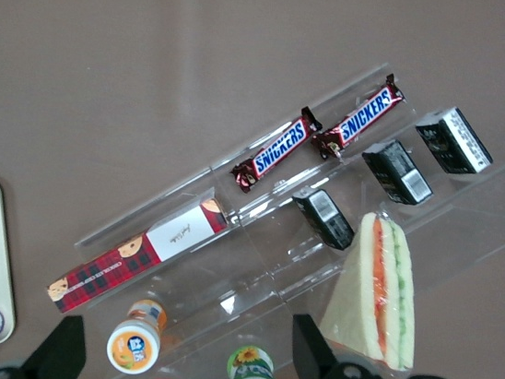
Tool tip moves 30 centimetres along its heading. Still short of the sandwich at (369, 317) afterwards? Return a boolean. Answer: false
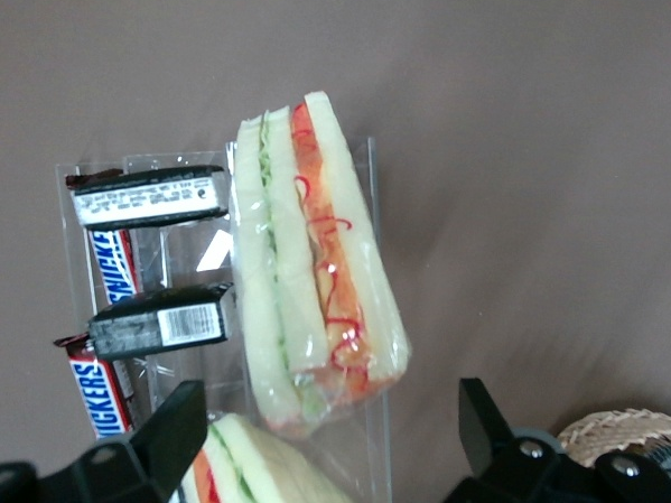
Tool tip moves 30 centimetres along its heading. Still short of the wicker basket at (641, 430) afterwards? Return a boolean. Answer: false
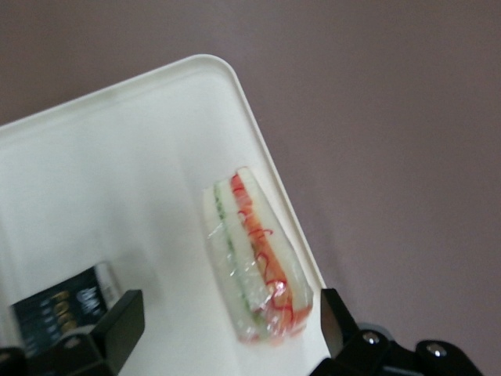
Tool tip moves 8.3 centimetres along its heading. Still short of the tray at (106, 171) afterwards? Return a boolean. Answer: true
